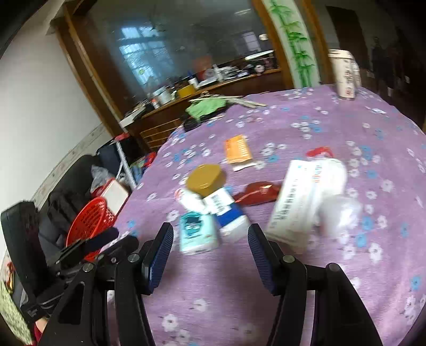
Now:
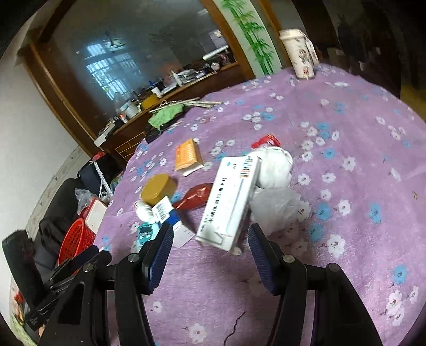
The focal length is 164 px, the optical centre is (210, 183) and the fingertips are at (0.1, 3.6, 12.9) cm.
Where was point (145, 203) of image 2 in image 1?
[193, 192]
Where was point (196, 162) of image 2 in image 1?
[251, 159]
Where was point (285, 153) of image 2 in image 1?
[343, 166]
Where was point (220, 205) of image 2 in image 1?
[294, 204]
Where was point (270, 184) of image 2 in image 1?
[332, 192]
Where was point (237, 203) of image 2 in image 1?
[311, 205]
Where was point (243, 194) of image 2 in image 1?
[316, 197]
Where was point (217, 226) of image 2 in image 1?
[291, 224]
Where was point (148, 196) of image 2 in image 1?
[196, 185]
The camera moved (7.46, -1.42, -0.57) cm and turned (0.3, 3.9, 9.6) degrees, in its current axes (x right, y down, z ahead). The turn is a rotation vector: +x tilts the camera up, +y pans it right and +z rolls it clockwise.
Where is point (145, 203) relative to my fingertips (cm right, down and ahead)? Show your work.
Match in image 1: (193, 192)
Lens distortion: too large to triangulate
Estimated depth ≈ 29.1 cm
Right of the camera ≈ -12.2 cm
Down from the camera ≈ 3.7 cm
Offset = (right, down, depth) - fingertips = (-12.2, 3.7, 29.1) - (0.1, 3.6, 12.9) = (-12.3, 0.1, 16.2) cm
Between the fingers? no
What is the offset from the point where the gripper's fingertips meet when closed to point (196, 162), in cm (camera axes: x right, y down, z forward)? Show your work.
Match in image 1: (251, 159)
Lens distortion: small
Corrected for the turn = (251, 159) rotated by (-0.3, -3.9, -9.6) degrees = (235, 155)
Shift in x = 235 - 196 = 39 px
Pixels from centre = 235 - 210 = 25 px
Depth = (focal length * move right - pixels from centre * move ahead) / shift = (164 * 7.46 - 25 * (-0.57)) / 39 = (1223.44 - (-14.25)) / 39 = 1237.69 / 39 = 31.7 cm
Right of the camera ≈ -2.6 cm
Down from the camera ≈ -4.2 cm
Offset = (right, down, depth) - fingertips = (-2.6, -4.2, 31.7) - (0.1, 3.6, 12.9) = (-2.7, -7.8, 18.8) cm
Between the fingers? no
